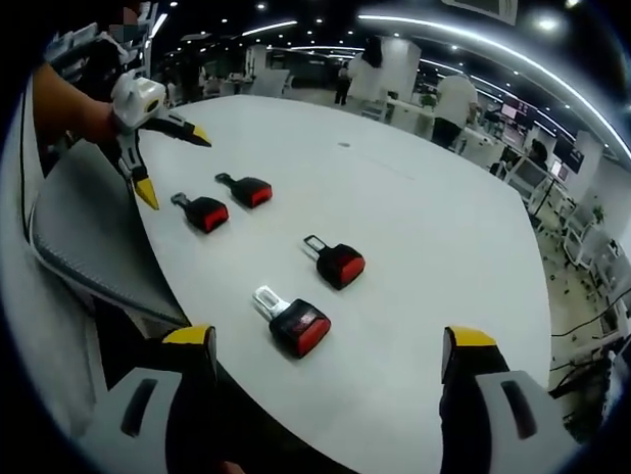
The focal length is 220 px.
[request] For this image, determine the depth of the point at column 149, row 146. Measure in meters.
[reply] 0.627 m
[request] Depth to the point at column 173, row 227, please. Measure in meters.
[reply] 0.316 m
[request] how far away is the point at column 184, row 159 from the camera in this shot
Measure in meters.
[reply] 0.520 m
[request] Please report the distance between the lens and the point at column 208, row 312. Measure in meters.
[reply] 0.219 m
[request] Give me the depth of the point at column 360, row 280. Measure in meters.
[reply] 0.285 m
